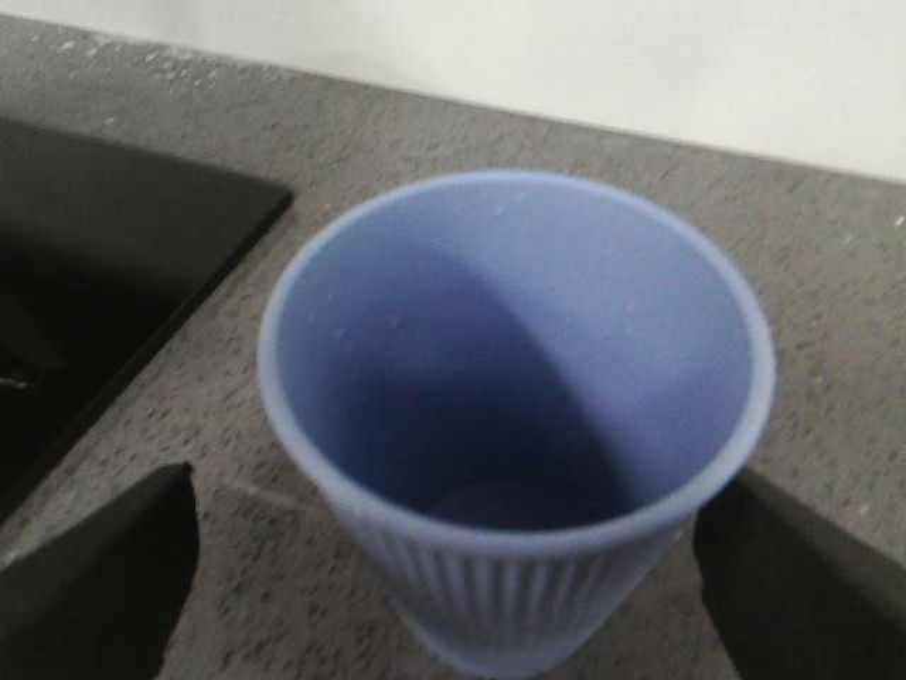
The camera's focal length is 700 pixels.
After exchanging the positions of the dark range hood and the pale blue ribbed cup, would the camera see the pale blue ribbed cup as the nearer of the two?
No.
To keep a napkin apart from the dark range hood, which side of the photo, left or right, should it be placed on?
Right.
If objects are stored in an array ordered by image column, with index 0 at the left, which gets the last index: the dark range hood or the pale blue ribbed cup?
The pale blue ribbed cup.
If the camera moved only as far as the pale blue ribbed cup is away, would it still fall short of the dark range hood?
Yes.
